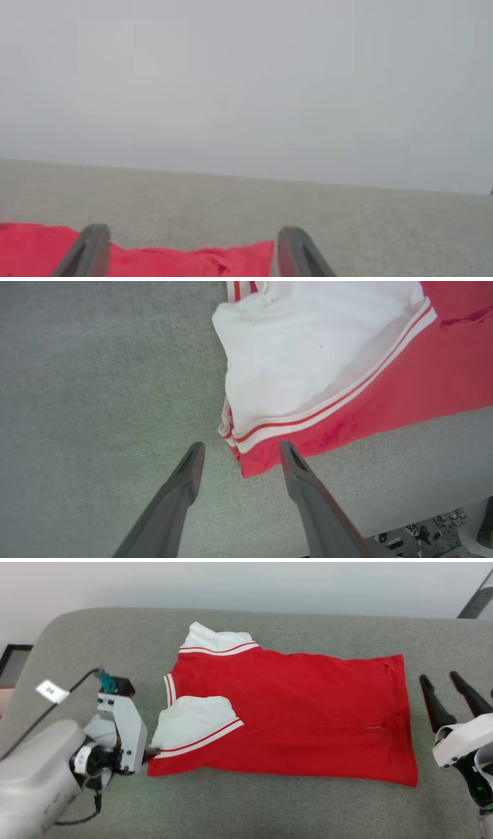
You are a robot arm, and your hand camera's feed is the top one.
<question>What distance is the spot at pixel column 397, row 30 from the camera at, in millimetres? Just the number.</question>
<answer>466</answer>
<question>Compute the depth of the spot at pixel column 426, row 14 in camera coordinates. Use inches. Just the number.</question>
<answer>17.9</answer>
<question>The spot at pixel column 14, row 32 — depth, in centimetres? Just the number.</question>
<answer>49.1</answer>
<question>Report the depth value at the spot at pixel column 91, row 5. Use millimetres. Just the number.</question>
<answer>469</answer>
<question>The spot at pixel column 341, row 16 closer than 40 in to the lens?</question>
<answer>Yep</answer>
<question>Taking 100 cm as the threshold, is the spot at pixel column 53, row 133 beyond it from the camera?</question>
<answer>Nope</answer>
